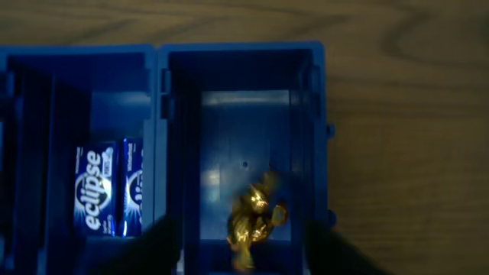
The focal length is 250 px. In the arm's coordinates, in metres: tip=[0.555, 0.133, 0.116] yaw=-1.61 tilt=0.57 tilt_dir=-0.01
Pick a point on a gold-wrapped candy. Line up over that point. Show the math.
Gold-wrapped candy: pixel (254, 221)
Going straight down, the gripper lands at: (247, 185)
Gap right in the picture ≈ 0.005 m
Gap up in the picture ≈ -0.025 m
Picture right, in the arm's axes = (cos(yaw), sin(yaw)) = (cos(-1.61), sin(-1.61)) = (-0.039, -0.999)
Picture up, in the arm's axes = (-sin(yaw), cos(yaw)) = (0.999, -0.039)
Move = gap right × picture right + gap up × picture up = 0.005 × (-0.039, -0.999) + (-0.025) × (0.999, -0.039) = (-0.025, -0.004) m
Target = tip + move = (0.555, 0.133) + (-0.025, -0.004) = (0.530, 0.129) m
Distance to move = √((-0.025)² + (-0.004)²) = 0.025 m
Lined up already (within 0.02 m)? 0.025 ≥ 0.02, so no
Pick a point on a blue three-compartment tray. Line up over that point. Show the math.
Blue three-compartment tray: pixel (221, 101)
Going straight down, the gripper lands at: (247, 185)
Gap right in the picture ≈ -0.025 m
Gap up in the picture ≈ 0.073 m
Picture right, in the arm's axes = (cos(yaw), sin(yaw)) = (cos(-1.61), sin(-1.61)) = (-0.039, -0.999)
Picture up, in the arm's axes = (-sin(yaw), cos(yaw)) = (0.999, -0.039)
Move = gap right × picture right + gap up × picture up = -0.025 × (-0.039, -0.999) + 0.073 × (0.999, -0.039) = (0.074, 0.022) m
Target = tip + move = (0.555, 0.133) + (0.074, 0.022) = (0.629, 0.155) m
Distance to move = √(0.074² + 0.022²) = 0.077 m
Lined up already (within 0.02 m)? 0.077 ≥ 0.02, so no
